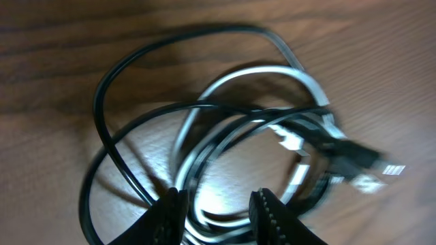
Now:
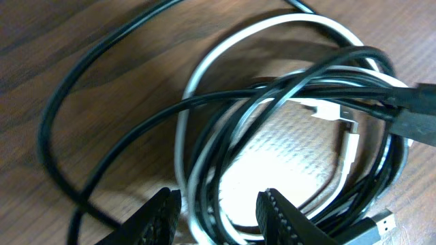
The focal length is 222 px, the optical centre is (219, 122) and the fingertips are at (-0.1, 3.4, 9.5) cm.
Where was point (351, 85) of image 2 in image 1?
[309, 129]
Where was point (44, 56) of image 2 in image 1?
[112, 33]
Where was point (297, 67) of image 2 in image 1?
[281, 105]
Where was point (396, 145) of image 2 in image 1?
[327, 181]
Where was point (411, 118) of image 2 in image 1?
[342, 161]
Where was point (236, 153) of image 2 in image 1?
[221, 153]
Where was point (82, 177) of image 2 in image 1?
[112, 130]
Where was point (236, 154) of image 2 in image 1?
[220, 153]
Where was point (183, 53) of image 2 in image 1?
[210, 67]
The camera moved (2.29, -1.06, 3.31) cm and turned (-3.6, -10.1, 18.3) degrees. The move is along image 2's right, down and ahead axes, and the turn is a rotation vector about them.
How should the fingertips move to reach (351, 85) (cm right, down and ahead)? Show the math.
Same point in image 1: (309, 129)
Lens distortion: small
Without the rotation = (309, 129) rotated by (3.6, 10.1, -18.3) degrees = (353, 77)
Disparity in y = 77 - 85 = -8 px, too small to triangulate
Depth ≈ 10.5 cm
Right of the camera = (x - centre x) · depth / focal length = (351 - 219) · 10.5 / 222 = 6.2 cm
Down from the camera = (y - centre y) · depth / focal length = (85 - 122) · 10.5 / 222 = -1.8 cm
Offset = (right, down, depth) - fingertips = (6.2, -1.8, 10.5) - (-0.1, 3.4, 9.5) = (6.3, -5.2, 1.0) cm
Between the fingers? no
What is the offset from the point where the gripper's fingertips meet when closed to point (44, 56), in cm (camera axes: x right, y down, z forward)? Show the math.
Same point in image 1: (112, 33)
Lens distortion: small
Without the rotation = (112, 33) rotated by (3.6, 10.1, -18.3) degrees = (132, 55)
Disparity in x = 132 - 44 = 88 px
Pixels from centre = 132 - 219 = -87 px
Depth = (focal length · move right - pixels from centre · move ahead) / disparity = (222 · 2.29 - (-87) · 3.31) / 88 = (508.38 - (-287.97)) / 88 = 796.35 / 88 = 9.0 cm
Right of the camera = (x - centre x) · depth / focal length = (44 - 219) · 9.0 / 222 = -7.1 cm
Down from the camera = (y - centre y) · depth / focal length = (56 - 122) · 9.0 / 222 = -2.7 cm
Offset = (right, down, depth) - fingertips = (-7.1, -2.7, 9.0) - (-0.1, 3.4, 9.5) = (-7.0, -6.1, -0.5) cm
Between the fingers? no
